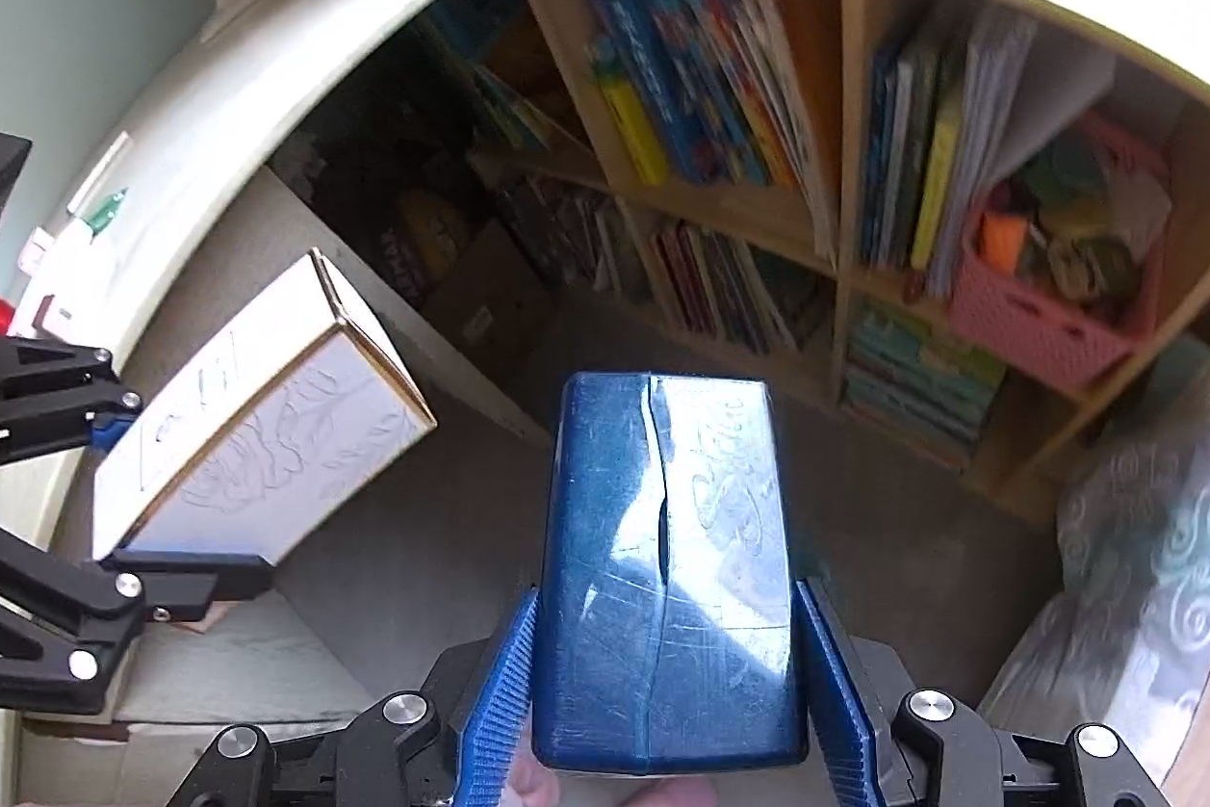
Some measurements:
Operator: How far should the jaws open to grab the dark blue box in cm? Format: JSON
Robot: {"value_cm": 5}
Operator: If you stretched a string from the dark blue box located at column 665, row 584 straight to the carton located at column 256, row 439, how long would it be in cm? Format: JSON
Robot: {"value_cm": 10}
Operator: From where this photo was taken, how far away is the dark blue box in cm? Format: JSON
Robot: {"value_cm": 11}
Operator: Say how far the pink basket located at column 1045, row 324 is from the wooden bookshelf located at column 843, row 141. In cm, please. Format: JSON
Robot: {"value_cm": 22}
